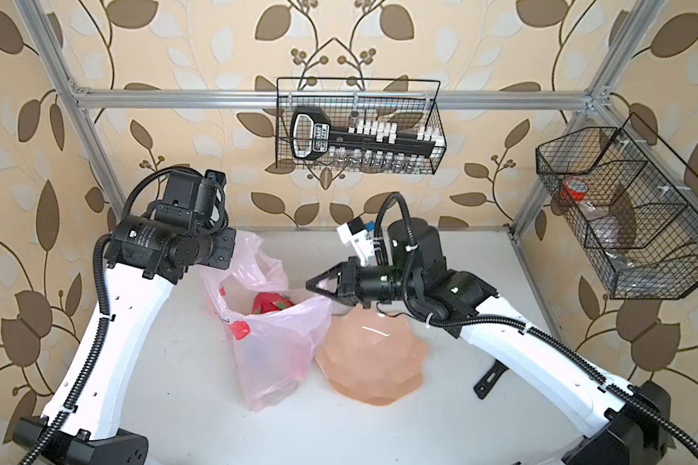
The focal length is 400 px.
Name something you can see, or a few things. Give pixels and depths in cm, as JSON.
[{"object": "black socket tool set", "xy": [312, 133], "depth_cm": 85.0}, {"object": "clear bottle with red cap", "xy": [606, 225], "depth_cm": 80.3}]
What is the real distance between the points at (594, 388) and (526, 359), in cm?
6.9
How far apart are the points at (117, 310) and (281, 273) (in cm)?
38.0
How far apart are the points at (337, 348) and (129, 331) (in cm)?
57.6
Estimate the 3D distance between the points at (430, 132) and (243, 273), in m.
0.477
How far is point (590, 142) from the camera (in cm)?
94.8
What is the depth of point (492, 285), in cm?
54.6
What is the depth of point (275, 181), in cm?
112.5
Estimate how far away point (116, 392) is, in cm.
43.0
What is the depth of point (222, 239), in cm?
63.0
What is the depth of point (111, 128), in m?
1.010
